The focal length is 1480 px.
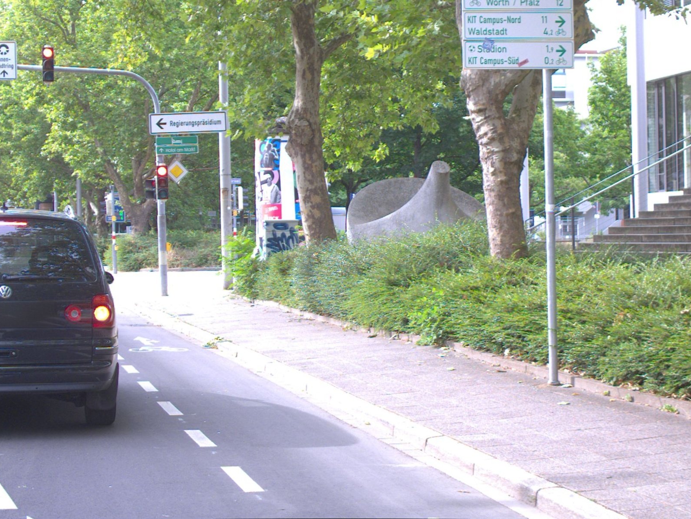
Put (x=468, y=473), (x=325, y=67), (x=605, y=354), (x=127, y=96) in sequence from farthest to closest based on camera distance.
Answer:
(x=127, y=96) > (x=325, y=67) > (x=605, y=354) > (x=468, y=473)

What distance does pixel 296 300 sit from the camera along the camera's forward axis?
25.9 meters

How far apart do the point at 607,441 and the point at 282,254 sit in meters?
22.6

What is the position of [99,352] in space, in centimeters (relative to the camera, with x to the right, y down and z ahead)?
(-180, 67, 1082)

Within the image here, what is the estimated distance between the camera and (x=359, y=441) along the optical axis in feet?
36.6

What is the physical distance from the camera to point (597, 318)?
43.2 feet

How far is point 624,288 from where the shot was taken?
1318 centimetres

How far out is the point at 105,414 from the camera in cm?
1136

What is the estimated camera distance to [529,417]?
11.4 metres

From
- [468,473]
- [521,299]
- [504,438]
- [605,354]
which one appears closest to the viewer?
[468,473]

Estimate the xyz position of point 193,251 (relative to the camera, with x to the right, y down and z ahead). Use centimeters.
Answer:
(-602, -32, 5851)

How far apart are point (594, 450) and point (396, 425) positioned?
2.16 meters

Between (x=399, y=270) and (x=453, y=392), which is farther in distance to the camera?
(x=399, y=270)

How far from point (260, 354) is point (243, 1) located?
454 inches

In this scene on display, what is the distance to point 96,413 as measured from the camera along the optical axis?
38.7ft

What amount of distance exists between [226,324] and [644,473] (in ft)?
50.3

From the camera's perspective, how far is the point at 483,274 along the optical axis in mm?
16601

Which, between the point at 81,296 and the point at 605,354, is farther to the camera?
the point at 605,354

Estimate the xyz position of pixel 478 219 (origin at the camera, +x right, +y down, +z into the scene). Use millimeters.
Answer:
(1934, -571, 21522)

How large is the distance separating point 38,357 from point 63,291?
508 mm

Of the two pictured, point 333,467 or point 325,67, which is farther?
point 325,67

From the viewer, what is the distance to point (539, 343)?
14.4m

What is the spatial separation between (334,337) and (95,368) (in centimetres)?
910
